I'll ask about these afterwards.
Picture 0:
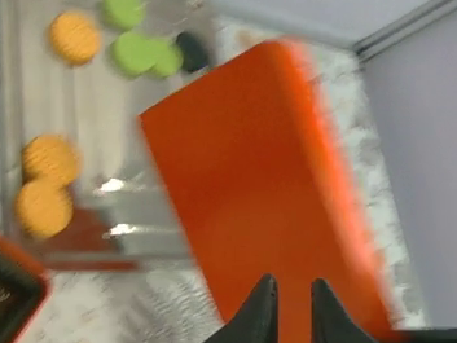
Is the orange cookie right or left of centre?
left

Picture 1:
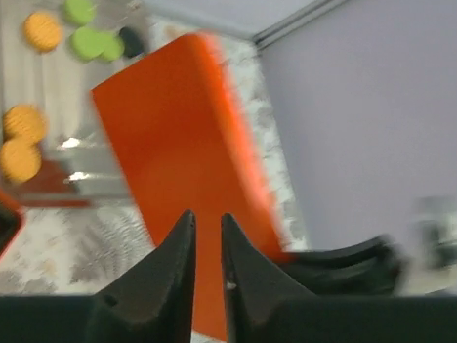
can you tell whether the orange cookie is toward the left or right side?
left

